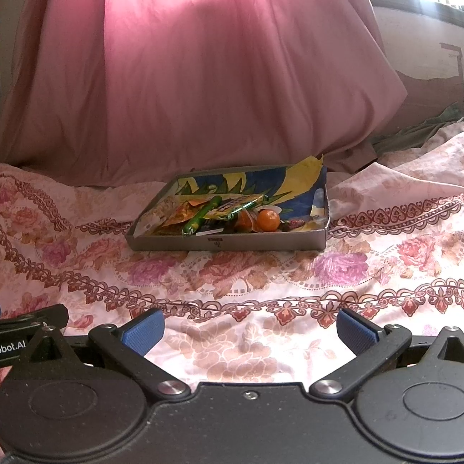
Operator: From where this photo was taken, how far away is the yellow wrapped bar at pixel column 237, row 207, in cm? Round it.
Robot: It's roughly 42 cm from the lens.
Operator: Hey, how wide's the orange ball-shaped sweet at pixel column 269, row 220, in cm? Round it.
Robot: That'd be about 4 cm.
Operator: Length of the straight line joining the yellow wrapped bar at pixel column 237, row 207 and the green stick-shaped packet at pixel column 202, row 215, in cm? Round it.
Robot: Around 6 cm, point to point.
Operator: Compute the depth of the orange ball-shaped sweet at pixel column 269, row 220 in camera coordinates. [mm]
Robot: About 394 mm from the camera.
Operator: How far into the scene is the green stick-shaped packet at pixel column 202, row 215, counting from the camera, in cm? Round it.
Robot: 43 cm, roughly.
